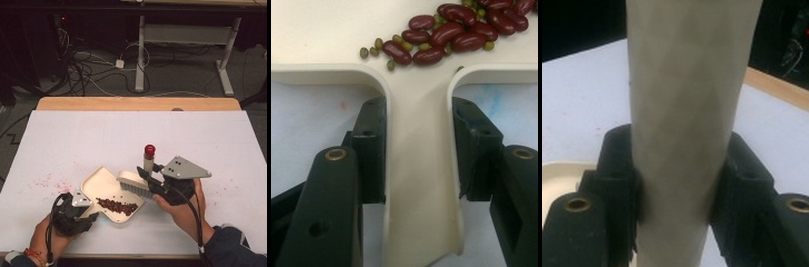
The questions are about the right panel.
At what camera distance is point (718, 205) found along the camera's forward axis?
0.09 meters

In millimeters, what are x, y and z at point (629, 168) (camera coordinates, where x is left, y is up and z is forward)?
(11, -9, 81)

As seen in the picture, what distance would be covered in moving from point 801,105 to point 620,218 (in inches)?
17.83

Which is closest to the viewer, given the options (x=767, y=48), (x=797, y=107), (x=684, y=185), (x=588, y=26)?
(x=684, y=185)

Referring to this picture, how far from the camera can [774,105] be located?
0.44 m

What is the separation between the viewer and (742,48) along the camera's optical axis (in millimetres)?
65

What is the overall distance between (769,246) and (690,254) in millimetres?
30

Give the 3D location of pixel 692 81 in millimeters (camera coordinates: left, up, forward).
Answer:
(-3, 10, 65)

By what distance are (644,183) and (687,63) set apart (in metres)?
0.04

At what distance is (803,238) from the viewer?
63 millimetres

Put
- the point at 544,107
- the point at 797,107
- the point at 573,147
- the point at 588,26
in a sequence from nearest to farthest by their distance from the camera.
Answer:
the point at 573,147 < the point at 544,107 < the point at 797,107 < the point at 588,26

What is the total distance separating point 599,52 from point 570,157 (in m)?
0.26

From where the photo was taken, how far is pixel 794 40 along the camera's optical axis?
1.79 metres

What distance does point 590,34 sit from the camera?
1.27 meters

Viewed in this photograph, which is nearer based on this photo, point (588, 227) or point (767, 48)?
point (588, 227)

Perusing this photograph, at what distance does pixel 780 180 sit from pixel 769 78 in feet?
0.88

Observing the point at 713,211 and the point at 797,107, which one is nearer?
the point at 713,211

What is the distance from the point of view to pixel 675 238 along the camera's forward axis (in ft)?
0.30

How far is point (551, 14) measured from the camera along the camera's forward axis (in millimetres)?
1089

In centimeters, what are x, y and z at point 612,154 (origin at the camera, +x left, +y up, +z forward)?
(1.7, -0.6, 8.6)

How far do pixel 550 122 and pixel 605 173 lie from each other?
31.0 cm

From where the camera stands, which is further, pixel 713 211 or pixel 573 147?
pixel 573 147

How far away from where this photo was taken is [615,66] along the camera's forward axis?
19.44 inches
